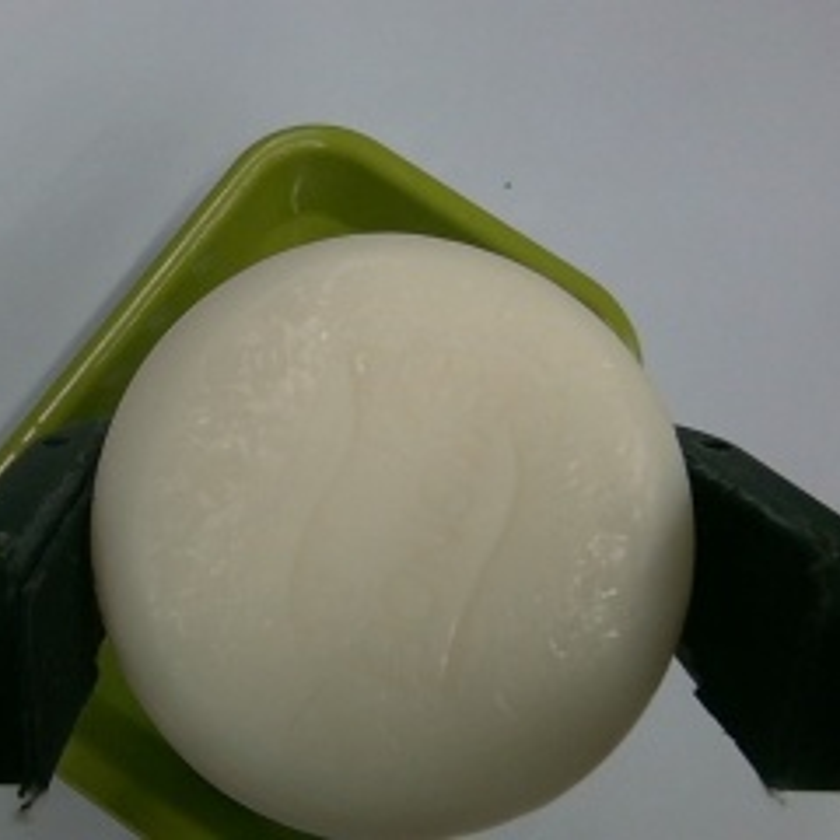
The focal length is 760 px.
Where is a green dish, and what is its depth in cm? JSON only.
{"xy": [316, 183], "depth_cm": 16.8}
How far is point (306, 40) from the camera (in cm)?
21.0
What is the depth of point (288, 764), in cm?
7.2
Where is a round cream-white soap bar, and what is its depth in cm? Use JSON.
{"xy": [393, 526], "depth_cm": 7.4}
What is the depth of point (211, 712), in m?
0.072
